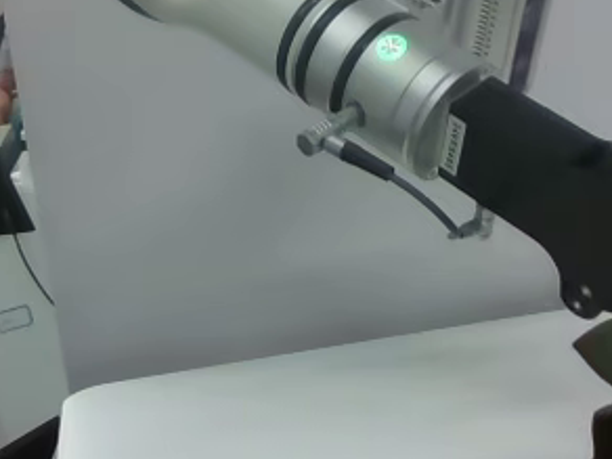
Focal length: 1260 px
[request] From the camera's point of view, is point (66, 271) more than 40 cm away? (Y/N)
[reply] Y
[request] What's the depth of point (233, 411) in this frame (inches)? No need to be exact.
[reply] Around 30 in.
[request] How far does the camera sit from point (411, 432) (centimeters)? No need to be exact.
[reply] Somewhere near 68 cm.
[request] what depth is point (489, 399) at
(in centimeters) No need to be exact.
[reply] 71 cm from the camera.
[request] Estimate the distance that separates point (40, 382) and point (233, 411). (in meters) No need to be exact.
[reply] Roughly 0.93 m.
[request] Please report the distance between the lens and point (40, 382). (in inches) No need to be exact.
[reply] Looks like 64 in.
